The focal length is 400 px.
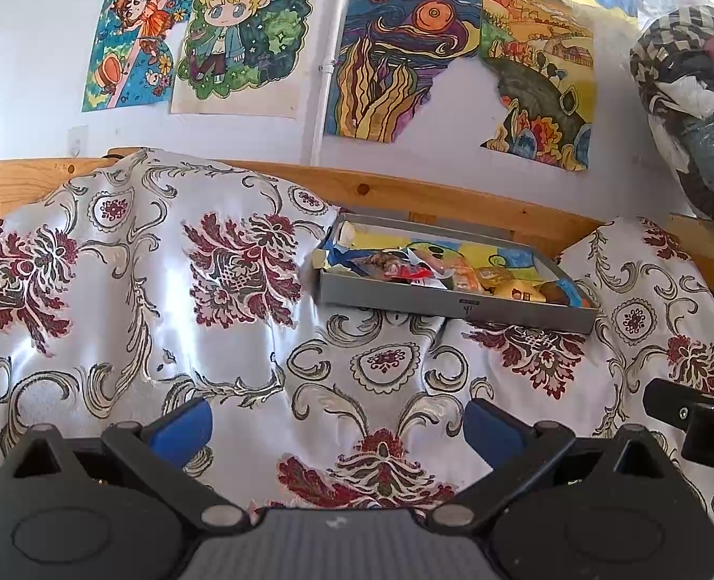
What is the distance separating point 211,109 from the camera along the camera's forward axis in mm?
673

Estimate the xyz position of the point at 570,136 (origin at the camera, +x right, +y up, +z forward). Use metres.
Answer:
(0.438, 0.316, 0.676)

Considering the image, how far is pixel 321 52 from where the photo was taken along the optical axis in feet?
2.113

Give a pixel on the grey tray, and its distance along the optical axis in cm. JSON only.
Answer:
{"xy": [440, 304], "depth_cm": 44.0}

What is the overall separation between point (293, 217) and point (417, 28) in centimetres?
47.0

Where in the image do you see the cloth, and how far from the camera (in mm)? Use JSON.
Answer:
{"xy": [122, 309], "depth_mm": 305}

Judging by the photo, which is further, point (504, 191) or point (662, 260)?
point (504, 191)

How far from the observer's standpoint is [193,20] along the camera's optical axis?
620mm

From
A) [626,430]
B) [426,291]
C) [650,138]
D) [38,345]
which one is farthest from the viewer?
[650,138]

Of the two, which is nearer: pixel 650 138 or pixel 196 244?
pixel 196 244

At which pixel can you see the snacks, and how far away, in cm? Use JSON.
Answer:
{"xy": [461, 272], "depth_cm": 48.1}

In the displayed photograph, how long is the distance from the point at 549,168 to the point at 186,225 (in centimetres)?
66.6

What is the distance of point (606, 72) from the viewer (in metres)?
0.628

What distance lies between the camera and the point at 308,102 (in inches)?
26.46

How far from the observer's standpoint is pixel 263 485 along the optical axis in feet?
0.745

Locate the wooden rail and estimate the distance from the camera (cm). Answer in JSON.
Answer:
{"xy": [387, 192], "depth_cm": 65.2}

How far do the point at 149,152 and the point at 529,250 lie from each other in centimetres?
65.0

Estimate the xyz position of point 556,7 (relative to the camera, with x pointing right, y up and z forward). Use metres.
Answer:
(0.431, 0.606, 0.595)

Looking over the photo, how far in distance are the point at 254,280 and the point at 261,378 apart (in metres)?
0.121

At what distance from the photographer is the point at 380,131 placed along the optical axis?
0.688 m

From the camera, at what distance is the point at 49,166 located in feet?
1.389
